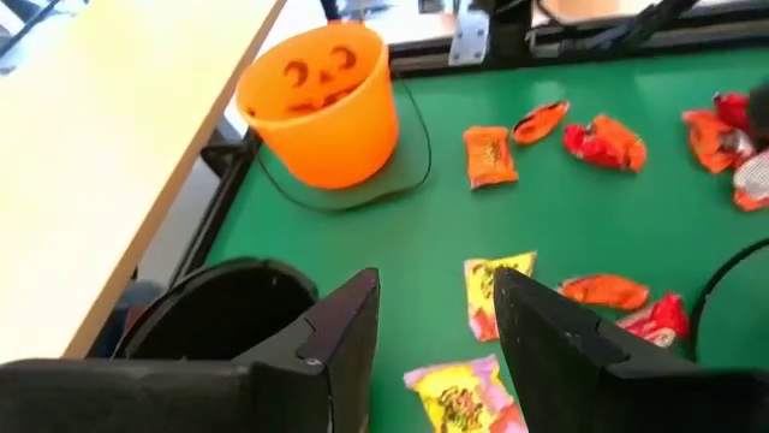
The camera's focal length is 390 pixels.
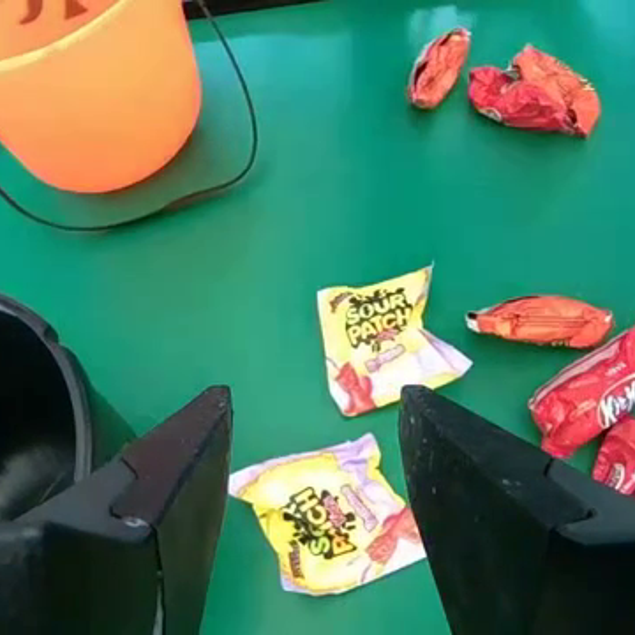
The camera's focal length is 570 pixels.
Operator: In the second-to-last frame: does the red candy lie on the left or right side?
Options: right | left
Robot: right
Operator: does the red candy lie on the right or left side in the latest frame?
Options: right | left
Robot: right
